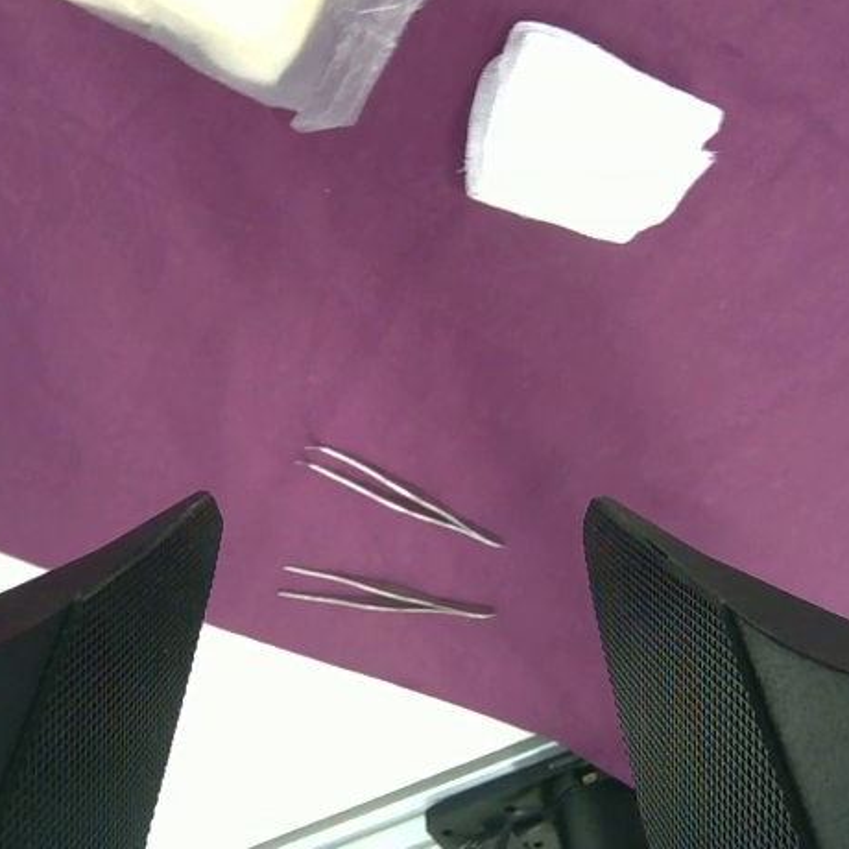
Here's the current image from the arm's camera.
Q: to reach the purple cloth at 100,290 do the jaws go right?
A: nope
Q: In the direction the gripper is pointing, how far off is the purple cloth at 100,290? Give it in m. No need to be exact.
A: Approximately 0.12 metres.
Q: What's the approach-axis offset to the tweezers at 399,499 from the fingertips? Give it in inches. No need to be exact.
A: Around 4 inches forward.
